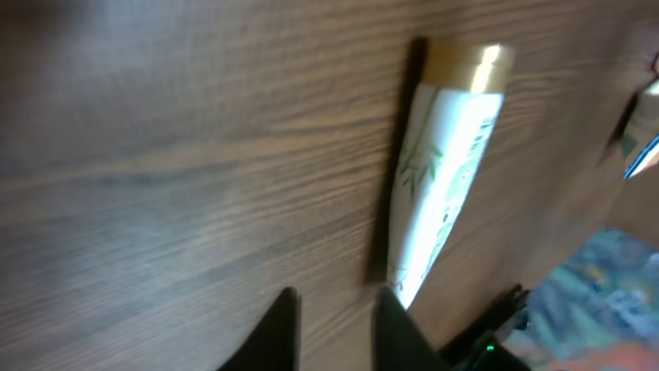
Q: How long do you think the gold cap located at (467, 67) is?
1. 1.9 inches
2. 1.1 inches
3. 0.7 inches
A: 1. 1.9 inches
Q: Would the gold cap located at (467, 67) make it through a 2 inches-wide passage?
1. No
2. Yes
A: 2. Yes
